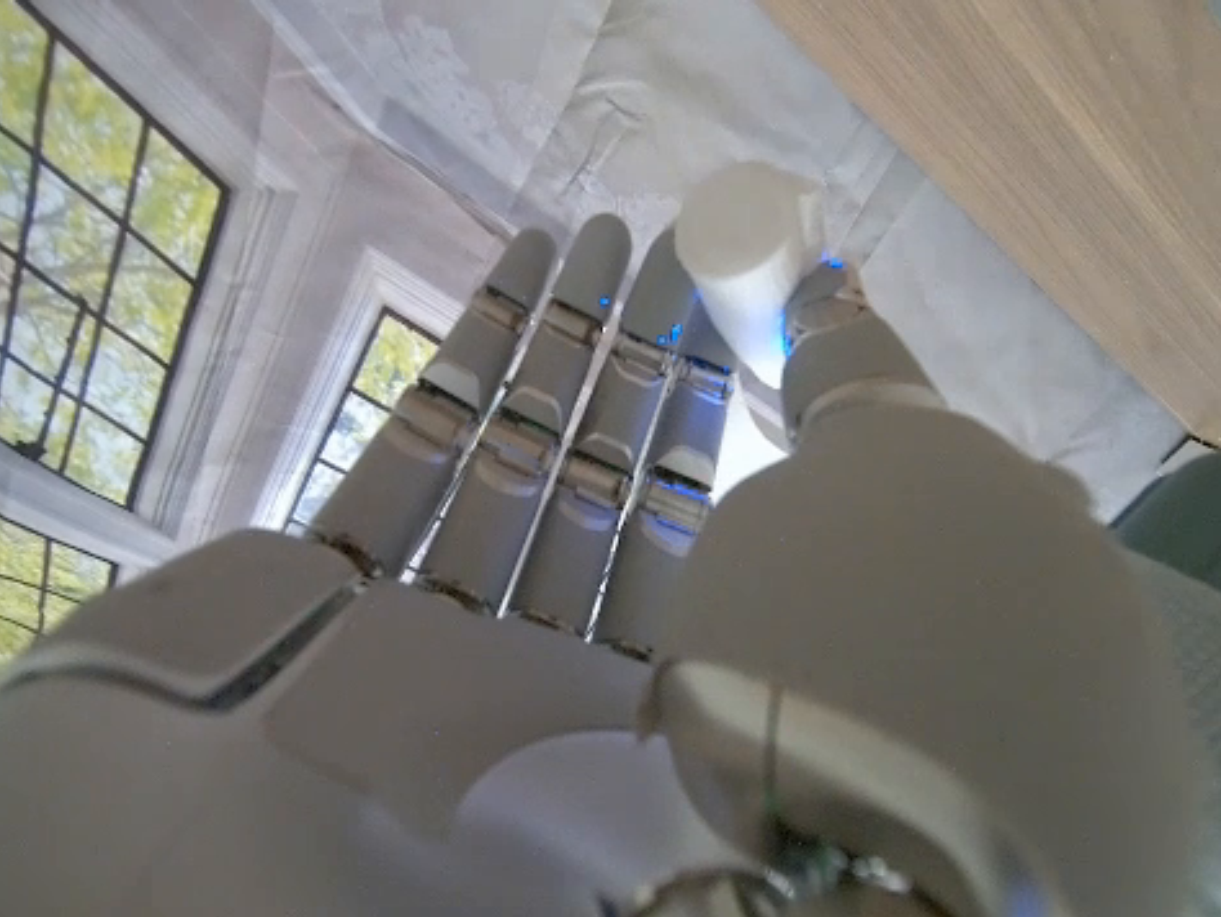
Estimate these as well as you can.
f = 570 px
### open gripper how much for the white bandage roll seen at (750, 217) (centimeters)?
Around 2.3 centimetres.

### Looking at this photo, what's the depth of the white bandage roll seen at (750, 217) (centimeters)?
Around 10.5 centimetres.

